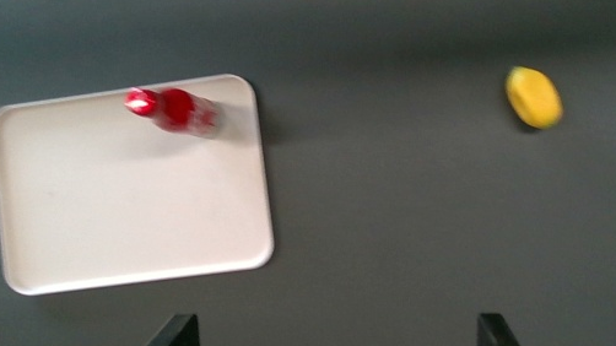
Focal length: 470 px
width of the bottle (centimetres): 5.1
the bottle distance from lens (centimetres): 55.0
